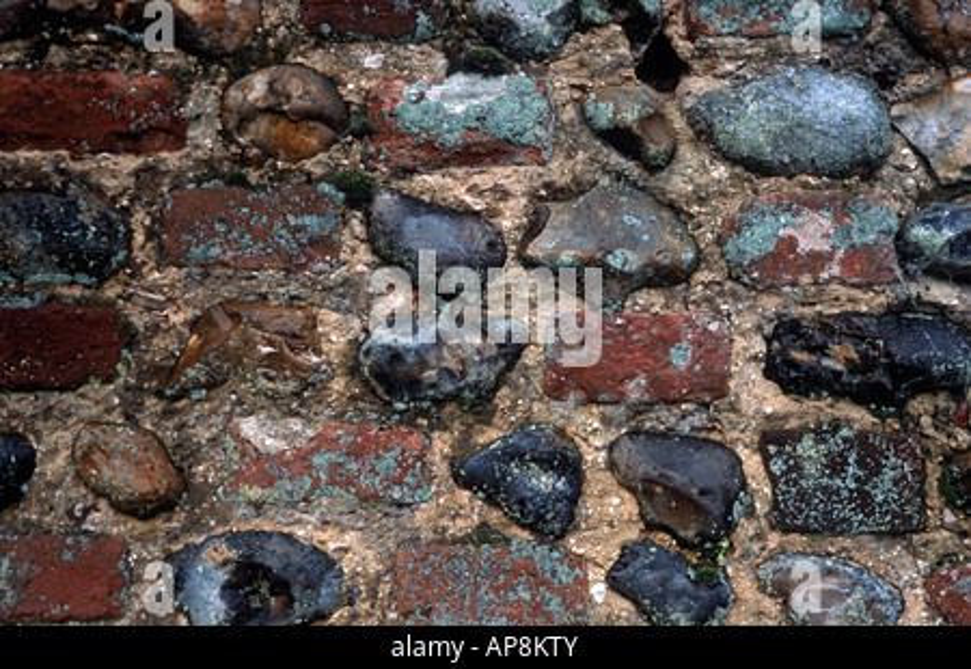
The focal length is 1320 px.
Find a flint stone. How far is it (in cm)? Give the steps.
Location: (799, 124)
Edge pixels: (689, 117), (890, 128)
Size in the image = sqrt((890 - 689)^2 + (128 - 117)^2) = 201 px
Physical size ≈ 12.3 cm
Distance = focal length * physical size / size in the image = 1320 * 12.3 / 201 = 80.8 cm
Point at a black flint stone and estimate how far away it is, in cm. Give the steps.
Location: (255, 581)
Edge pixels: (175, 577), (342, 583)
Size in the image = sqrt((342 - 175)^2 + (583 - 577)^2) = 167 px
Physical size ≈ 9.8 cm
Distance = focal length * physical size / size in the image = 1320 * 9.8 / 167 = 77.5 cm
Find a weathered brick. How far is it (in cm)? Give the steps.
Location: (333, 467)
Edge pixels: (229, 478), (426, 460)
Size in the image = sqrt((426 - 229)^2 + (478 - 460)^2) = 198 px
Physical size ≈ 11.8 cm
Distance = focal length * physical size / size in the image = 1320 * 11.8 / 198 = 78.7 cm
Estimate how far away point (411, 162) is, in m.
0.804
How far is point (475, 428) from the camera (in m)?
0.800
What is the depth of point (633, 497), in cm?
79.8
